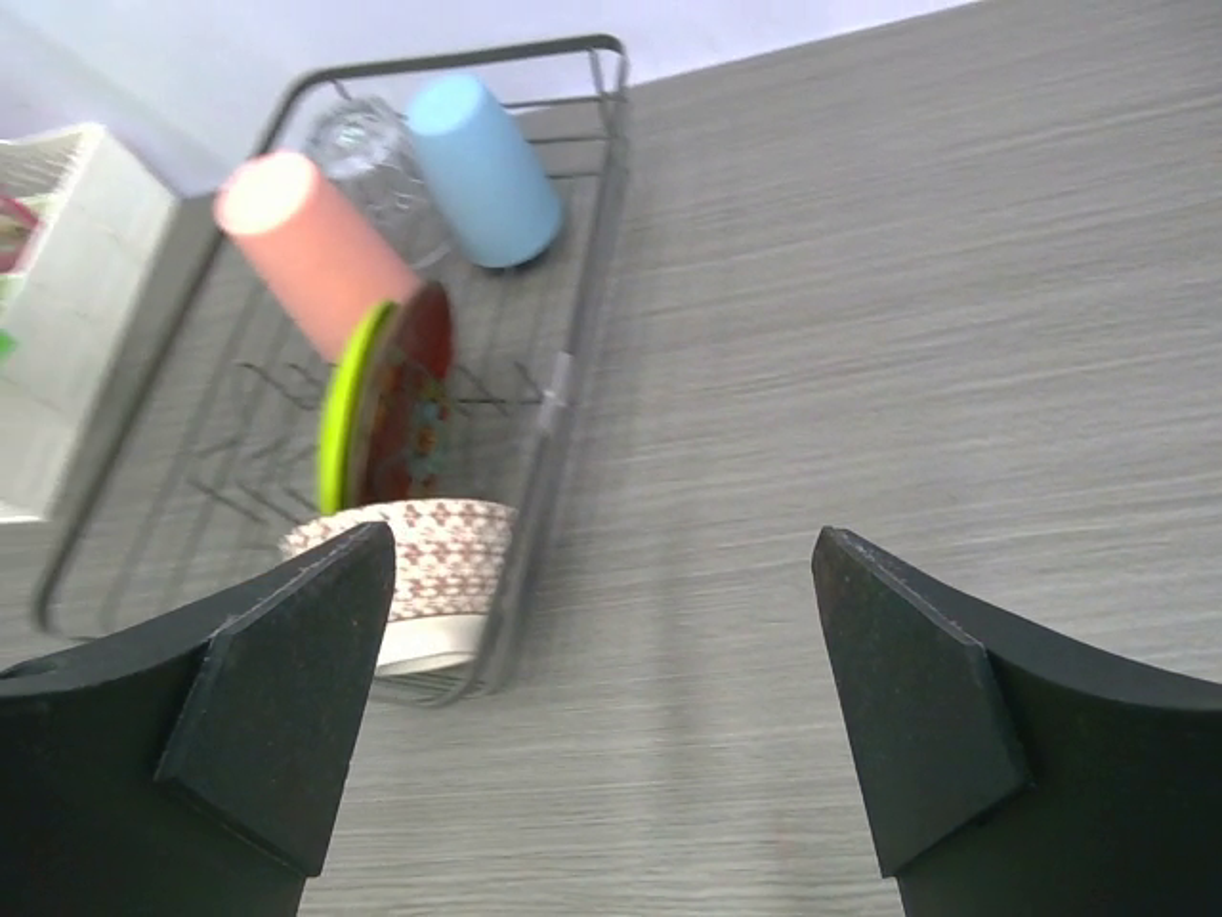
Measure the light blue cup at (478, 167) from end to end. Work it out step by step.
Actual span ≈ 12.2 cm
Edge pixels: (434, 81), (527, 260)
Span in the image = √((527 - 434)² + (260 - 81)²) = 202 px
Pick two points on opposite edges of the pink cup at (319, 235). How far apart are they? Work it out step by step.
Actual span ≈ 6.6 cm
Edge pixels: (266, 282), (352, 207)
Span in the image = √((352 - 266)² + (282 - 207)²) = 114 px
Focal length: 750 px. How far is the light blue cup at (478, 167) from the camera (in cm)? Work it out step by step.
Distance = focal length · actual span / span in the image = 750 · 12.2 / 202 = 45.3 cm
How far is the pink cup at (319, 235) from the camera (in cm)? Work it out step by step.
Distance = focal length · actual span / span in the image = 750 · 6.6 / 114 = 43.4 cm
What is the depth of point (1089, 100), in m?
0.485
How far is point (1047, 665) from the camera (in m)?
0.079
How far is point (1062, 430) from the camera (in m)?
0.393
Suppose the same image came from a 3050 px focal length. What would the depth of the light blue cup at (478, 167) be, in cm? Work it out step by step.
Distance = focal length · actual span / span in the image = 3050 · 12.2 / 202 = 184.2 cm
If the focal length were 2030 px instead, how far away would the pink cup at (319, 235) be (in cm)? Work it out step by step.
Distance = focal length · actual span / span in the image = 2030 · 6.6 / 114 = 117.5 cm
